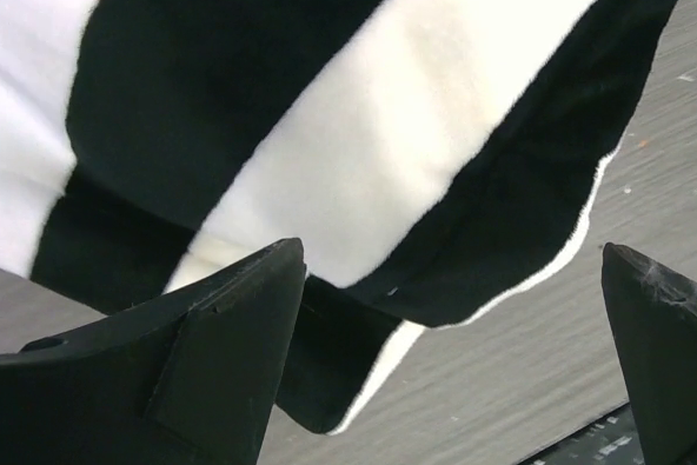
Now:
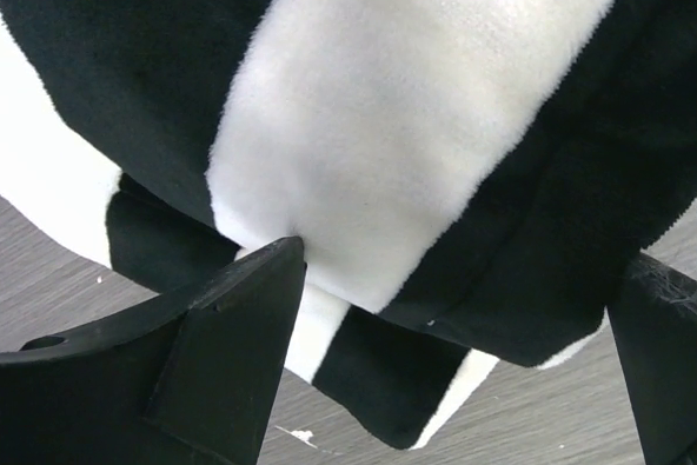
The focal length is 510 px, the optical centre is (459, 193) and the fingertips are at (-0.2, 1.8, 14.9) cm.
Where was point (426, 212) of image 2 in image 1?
[406, 199]
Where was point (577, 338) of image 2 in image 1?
[499, 292]
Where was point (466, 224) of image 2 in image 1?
[442, 205]
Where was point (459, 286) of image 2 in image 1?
[432, 251]
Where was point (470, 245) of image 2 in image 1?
[443, 220]
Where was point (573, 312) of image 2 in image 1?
[508, 263]
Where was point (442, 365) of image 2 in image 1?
[367, 347]
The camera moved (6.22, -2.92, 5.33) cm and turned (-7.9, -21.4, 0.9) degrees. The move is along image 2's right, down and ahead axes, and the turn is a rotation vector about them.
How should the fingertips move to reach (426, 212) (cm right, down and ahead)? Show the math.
Same point in image 1: (406, 199)
Lens distortion: small
Corrected for the turn = (406, 199) rotated by (7.9, 21.4, -0.9) degrees = (600, 126)
Parallax in x = 600 - 426 = 174 px
Pixels from centre = 600 - 459 = 141 px
Depth = (focal length * move right - pixels from centre * move ahead) / parallax = (510 * 6.22 - 141 * 5.33) / 174 = (3172.2 - 751.53) / 174 = 2420.67 / 174 = 13.9 cm
Right of the camera = (x - centre x) * depth / focal length = (426 - 459) * 13.9 / 510 = -0.9 cm
Down from the camera = (y - centre y) * depth / focal length = (212 - 193) * 13.9 / 510 = 0.5 cm
Offset = (right, down, depth) - fingertips = (-0.9, 0.5, 13.9) - (-0.2, 1.8, 14.9) = (-0.7, -1.3, -1.0) cm
Would closing now pinch that exact spot? maybe
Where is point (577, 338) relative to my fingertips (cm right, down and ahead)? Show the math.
Same point in image 1: (499, 292)
Lens distortion: small
Corrected for the turn = (499, 292) rotated by (7.9, 21.4, -0.9) degrees = (705, 224)
Parallax in x = 705 - 577 = 128 px
Pixels from centre = 705 - 459 = 246 px
Depth = (focal length * move right - pixels from centre * move ahead) / parallax = (510 * 6.22 - 246 * 5.33) / 128 = (3172.2 - 1311.18) / 128 = 1861.02 / 128 = 14.5 cm
Right of the camera = (x - centre x) * depth / focal length = (577 - 459) * 14.5 / 510 = 3.4 cm
Down from the camera = (y - centre y) * depth / focal length = (338 - 193) * 14.5 / 510 = 4.1 cm
Offset = (right, down, depth) - fingertips = (3.4, 4.1, 14.5) - (-0.2, 1.8, 14.9) = (3.6, 2.3, -0.4) cm
Would closing now pinch that exact spot? maybe
